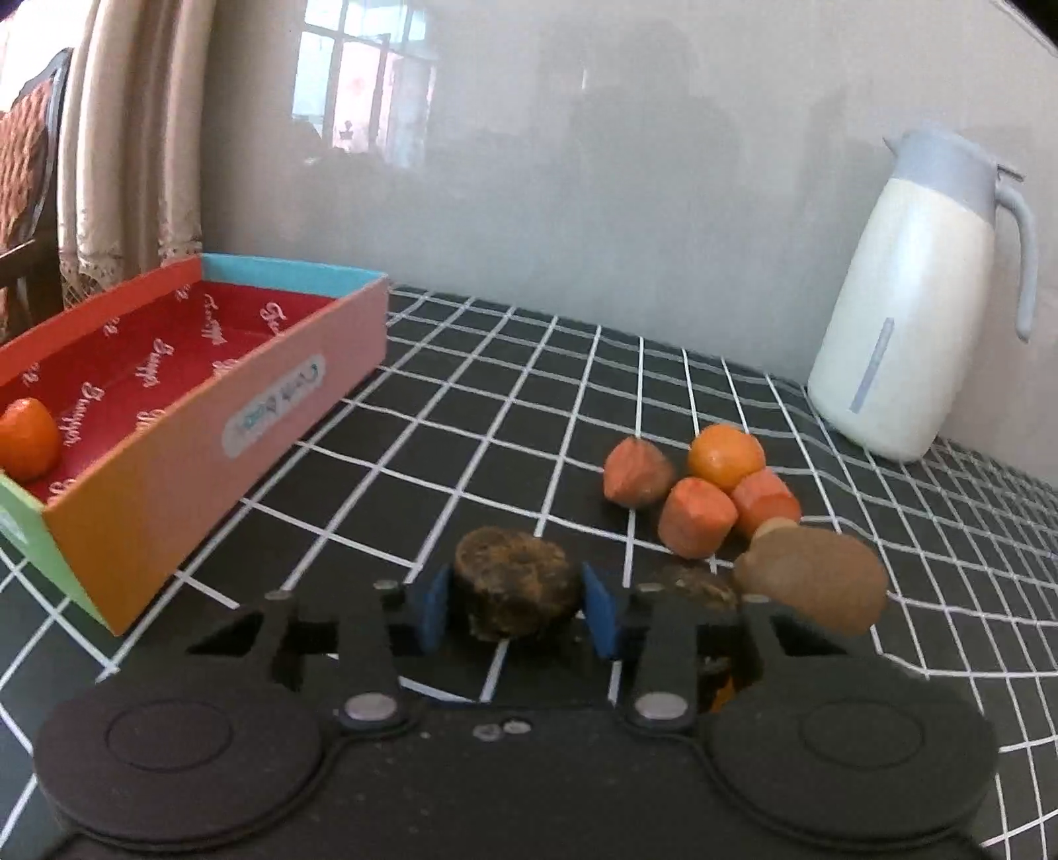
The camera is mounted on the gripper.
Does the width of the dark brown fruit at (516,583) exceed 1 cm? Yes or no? yes
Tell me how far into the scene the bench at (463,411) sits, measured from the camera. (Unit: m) about 0.265 m
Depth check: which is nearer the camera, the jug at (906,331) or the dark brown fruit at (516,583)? the dark brown fruit
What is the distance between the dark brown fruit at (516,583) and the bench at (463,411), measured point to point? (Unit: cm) about 15.5 cm
